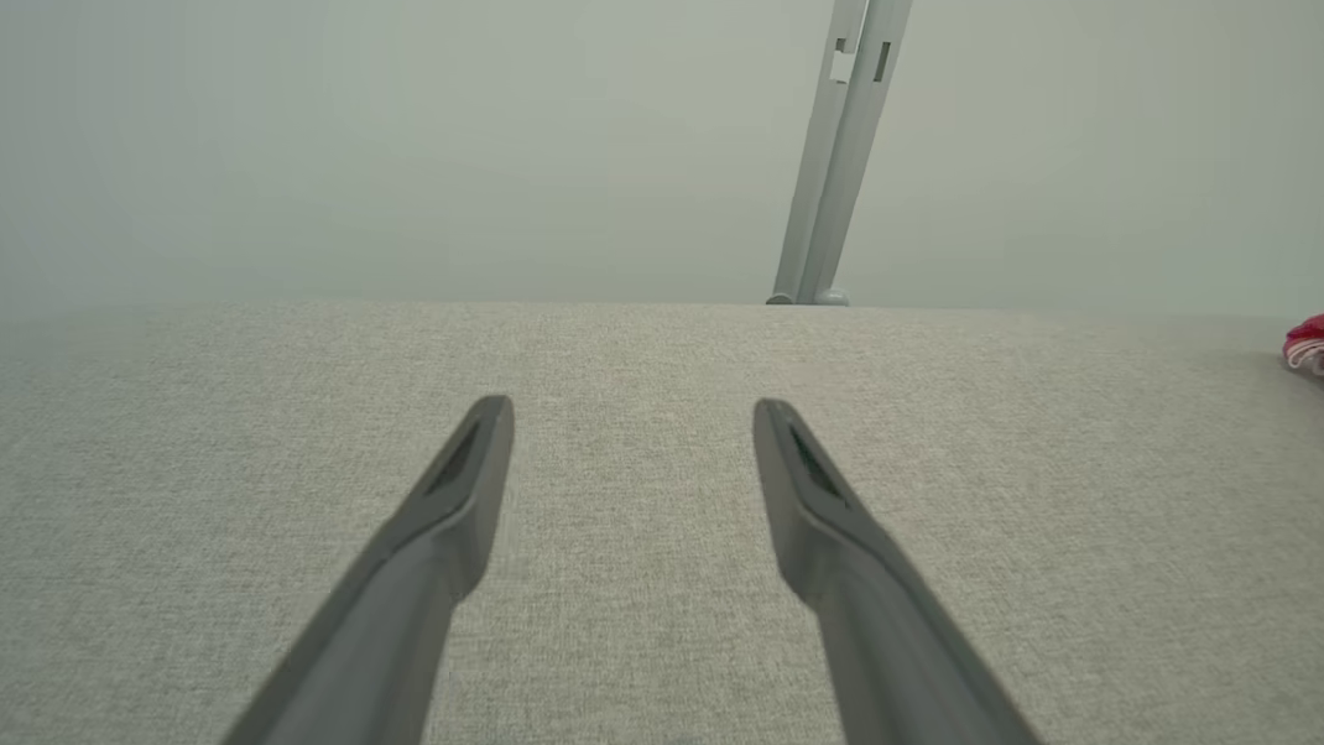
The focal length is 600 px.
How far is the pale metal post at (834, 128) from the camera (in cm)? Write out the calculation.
Real span ≈ 7.2 cm
Endpoints: (808, 123), (874, 138)
Apparent span = √((874 − 808)² + (138 − 123)²) = 68 px
Depth = focal length × real span / apparent span = 600 × 7.2 / 68 = 63.5 cm
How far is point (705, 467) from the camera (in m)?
0.241
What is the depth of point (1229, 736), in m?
0.160
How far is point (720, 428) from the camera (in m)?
0.263
